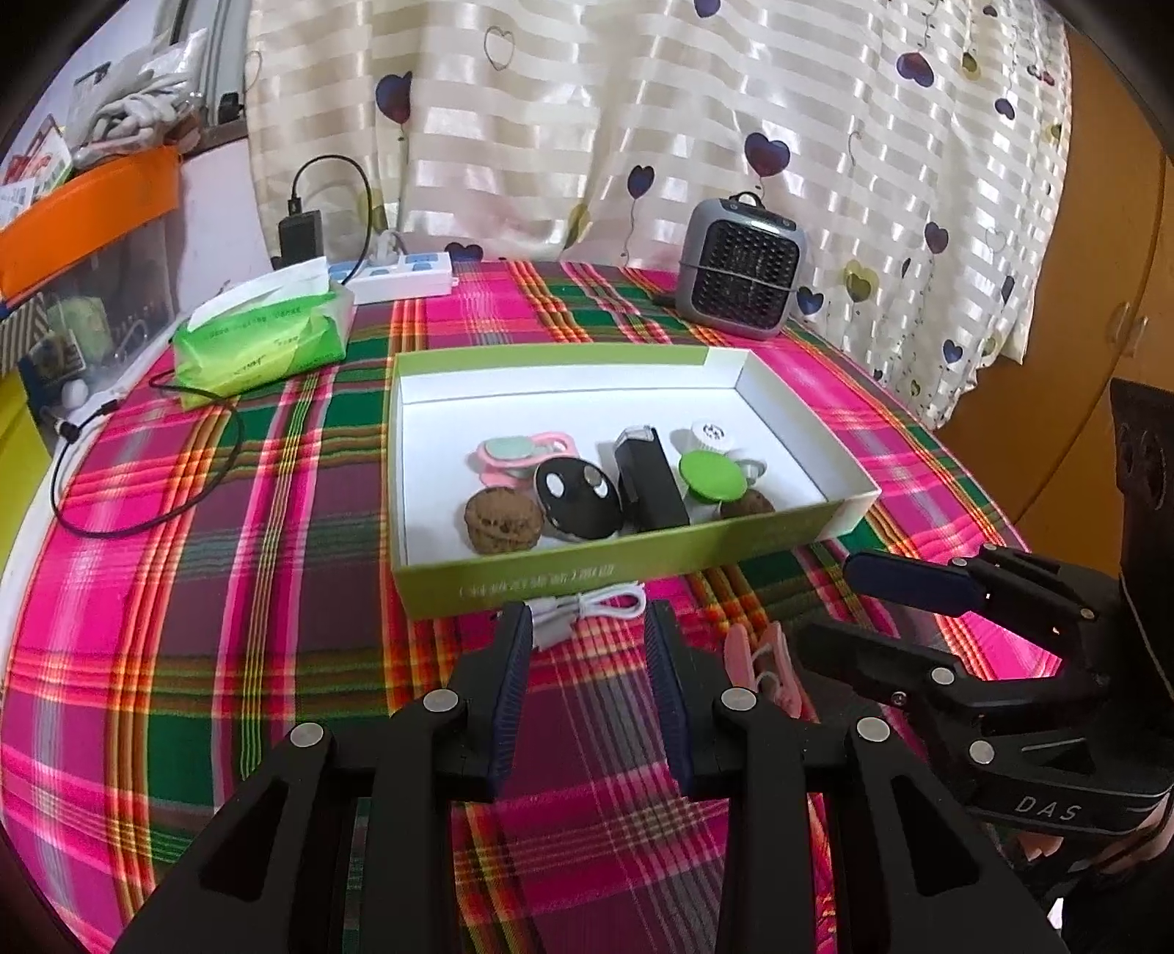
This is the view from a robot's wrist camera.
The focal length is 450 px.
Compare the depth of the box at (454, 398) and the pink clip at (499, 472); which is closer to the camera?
the pink clip
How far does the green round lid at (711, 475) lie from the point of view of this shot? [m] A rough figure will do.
0.20 m
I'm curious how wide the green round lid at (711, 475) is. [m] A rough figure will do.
0.03 m
